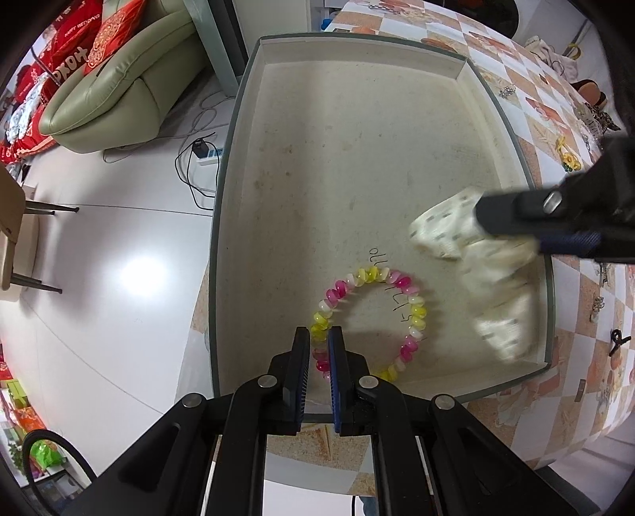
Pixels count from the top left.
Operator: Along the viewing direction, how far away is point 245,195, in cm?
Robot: I'd estimate 14.9 cm.
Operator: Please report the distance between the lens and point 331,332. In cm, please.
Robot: I'd say 11.3 cm.
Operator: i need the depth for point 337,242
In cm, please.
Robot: About 14.3 cm from the camera.
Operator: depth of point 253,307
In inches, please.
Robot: It's roughly 5.4 in from the lens.
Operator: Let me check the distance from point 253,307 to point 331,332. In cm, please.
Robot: Straight line: 5.0 cm.
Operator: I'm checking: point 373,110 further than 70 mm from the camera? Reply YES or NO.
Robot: YES
